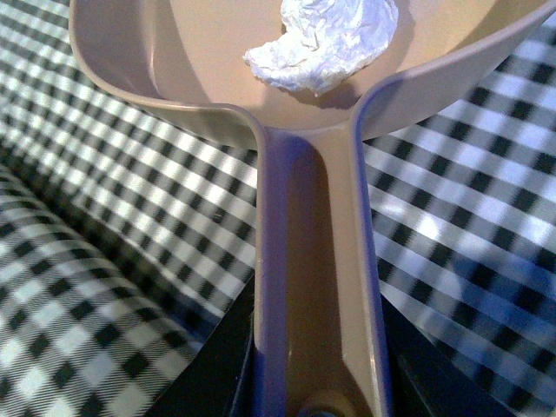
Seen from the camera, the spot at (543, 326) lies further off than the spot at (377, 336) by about 8.0 centimetres.
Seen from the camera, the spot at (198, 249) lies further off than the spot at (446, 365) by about 14.9 centimetres.
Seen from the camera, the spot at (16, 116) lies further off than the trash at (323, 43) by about 13.6 centimetres.
